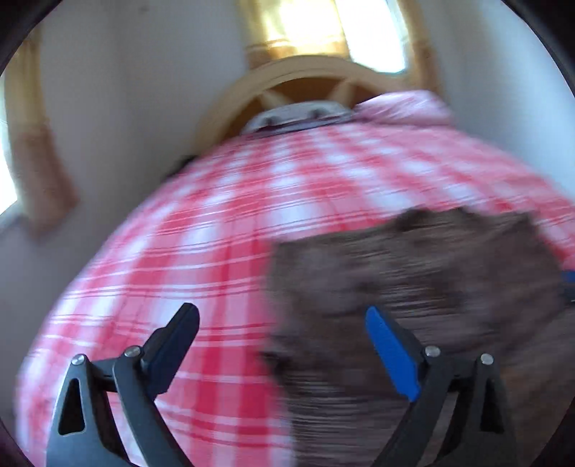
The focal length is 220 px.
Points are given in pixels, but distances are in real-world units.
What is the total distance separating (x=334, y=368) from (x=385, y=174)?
43.0 cm

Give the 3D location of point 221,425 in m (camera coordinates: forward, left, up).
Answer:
(0.128, 0.048, -0.145)

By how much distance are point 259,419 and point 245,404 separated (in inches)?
0.70

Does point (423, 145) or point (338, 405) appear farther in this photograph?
point (423, 145)

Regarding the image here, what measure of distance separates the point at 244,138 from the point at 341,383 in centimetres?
151.1

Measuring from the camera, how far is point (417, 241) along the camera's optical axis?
23.1 centimetres

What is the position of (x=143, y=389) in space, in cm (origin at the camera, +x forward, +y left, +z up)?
(4.6, 4.2, -4.4)

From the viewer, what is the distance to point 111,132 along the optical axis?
3.705 ft

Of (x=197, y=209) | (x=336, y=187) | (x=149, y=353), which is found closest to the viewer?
(x=149, y=353)

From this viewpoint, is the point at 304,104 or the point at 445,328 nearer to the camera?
the point at 445,328

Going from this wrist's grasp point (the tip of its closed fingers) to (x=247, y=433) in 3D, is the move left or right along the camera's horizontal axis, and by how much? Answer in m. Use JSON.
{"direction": "left", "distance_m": 0.025}

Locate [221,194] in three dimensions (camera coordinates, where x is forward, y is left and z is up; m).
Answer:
(0.546, 0.153, 0.130)

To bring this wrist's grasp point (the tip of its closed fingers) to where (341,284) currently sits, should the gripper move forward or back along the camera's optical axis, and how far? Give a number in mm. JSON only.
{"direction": "forward", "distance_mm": 71}

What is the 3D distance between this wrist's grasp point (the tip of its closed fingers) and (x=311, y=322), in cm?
6.2

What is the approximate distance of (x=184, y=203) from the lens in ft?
1.887

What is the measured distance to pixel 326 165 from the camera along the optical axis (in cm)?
56.3

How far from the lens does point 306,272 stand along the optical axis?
224 millimetres

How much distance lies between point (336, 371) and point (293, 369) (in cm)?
3.5

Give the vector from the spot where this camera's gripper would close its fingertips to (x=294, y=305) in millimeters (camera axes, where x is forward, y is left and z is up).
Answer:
(62, -13, -20)

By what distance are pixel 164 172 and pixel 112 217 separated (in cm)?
70.1

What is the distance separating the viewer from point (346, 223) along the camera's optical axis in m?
0.307

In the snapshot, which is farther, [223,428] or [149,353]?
[223,428]

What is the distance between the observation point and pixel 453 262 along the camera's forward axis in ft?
0.605

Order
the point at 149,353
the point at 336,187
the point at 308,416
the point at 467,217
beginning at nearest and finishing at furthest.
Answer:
the point at 149,353, the point at 308,416, the point at 467,217, the point at 336,187

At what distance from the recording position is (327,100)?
130.3cm

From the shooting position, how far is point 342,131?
929 mm

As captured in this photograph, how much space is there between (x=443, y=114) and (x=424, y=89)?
502 millimetres
